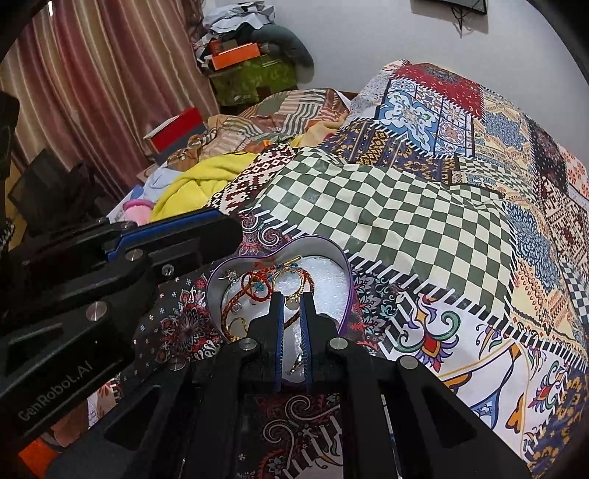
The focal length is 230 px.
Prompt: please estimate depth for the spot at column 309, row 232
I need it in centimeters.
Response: About 19cm from the camera.

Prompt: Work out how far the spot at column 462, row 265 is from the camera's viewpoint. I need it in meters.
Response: About 0.13m from the camera.

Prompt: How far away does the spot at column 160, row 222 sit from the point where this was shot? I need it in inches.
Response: Roughly 3in.

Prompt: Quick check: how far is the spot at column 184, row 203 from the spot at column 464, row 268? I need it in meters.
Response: About 0.38m apart.

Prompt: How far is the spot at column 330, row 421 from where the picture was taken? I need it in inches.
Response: Estimated at 4in.

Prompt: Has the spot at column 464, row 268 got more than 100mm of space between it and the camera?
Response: Yes

